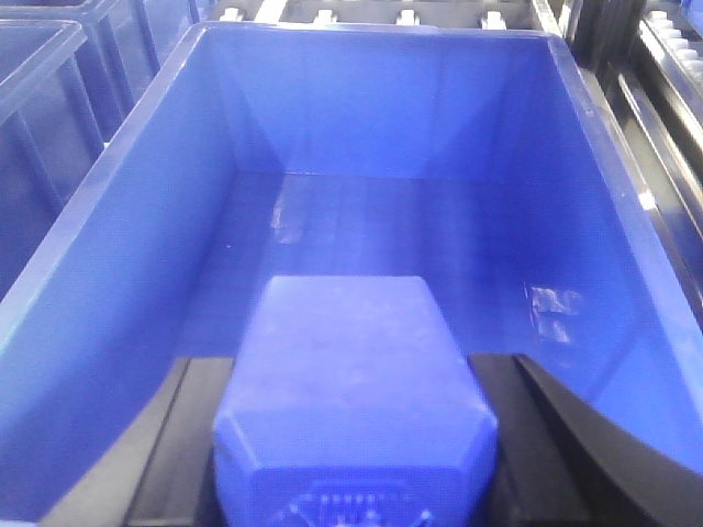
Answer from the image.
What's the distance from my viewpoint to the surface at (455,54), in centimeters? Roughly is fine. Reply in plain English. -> Somewhere near 53 cm.
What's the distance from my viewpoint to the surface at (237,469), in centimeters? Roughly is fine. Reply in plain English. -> Somewhere near 7 cm.
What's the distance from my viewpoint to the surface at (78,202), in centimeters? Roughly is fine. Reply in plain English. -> Somewhere near 34 cm.
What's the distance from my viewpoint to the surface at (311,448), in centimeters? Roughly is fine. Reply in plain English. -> Somewhere near 7 cm.
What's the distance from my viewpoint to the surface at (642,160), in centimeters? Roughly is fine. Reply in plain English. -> Somewhere near 70 cm.
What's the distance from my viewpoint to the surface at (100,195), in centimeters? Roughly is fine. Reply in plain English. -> Somewhere near 35 cm.
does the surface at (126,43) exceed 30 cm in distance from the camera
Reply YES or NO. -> YES.
